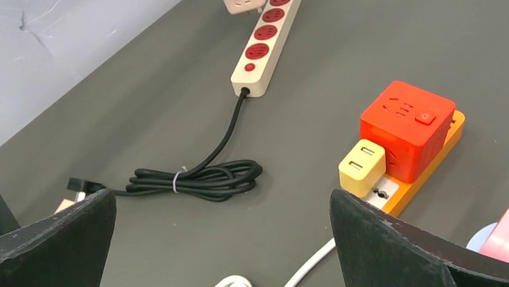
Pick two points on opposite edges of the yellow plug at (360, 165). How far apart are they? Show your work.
Actual size ≈ 3.9 cm
Endpoints: (346, 154), (378, 180)
Size in the image = sqrt((378 - 346)^2 + (180 - 154)^2) = 41 px
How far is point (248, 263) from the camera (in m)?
0.36
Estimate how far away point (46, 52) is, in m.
0.69
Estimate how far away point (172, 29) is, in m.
0.70
